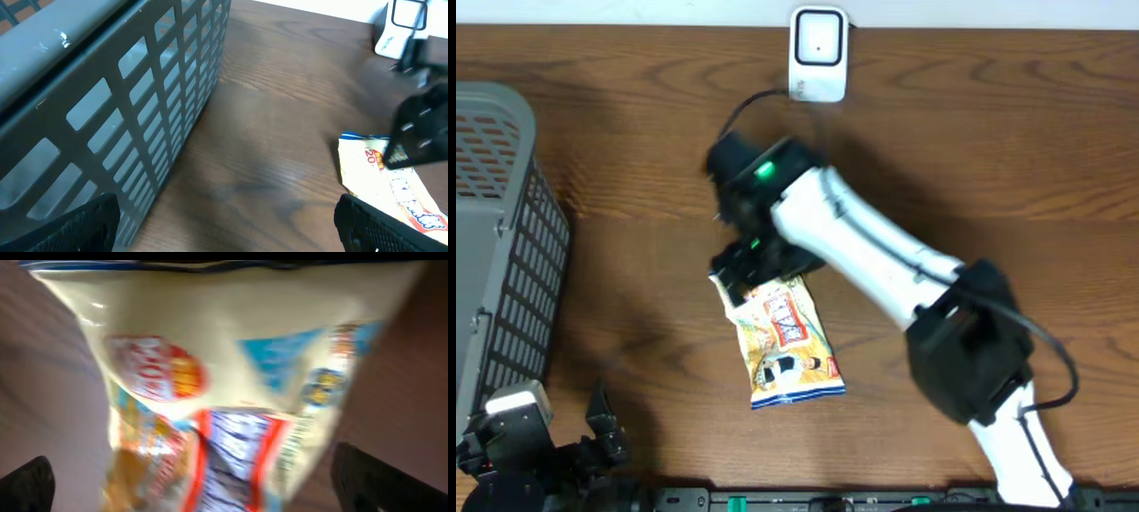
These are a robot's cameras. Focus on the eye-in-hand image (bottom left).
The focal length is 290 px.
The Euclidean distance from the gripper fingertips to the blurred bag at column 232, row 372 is 5cm.
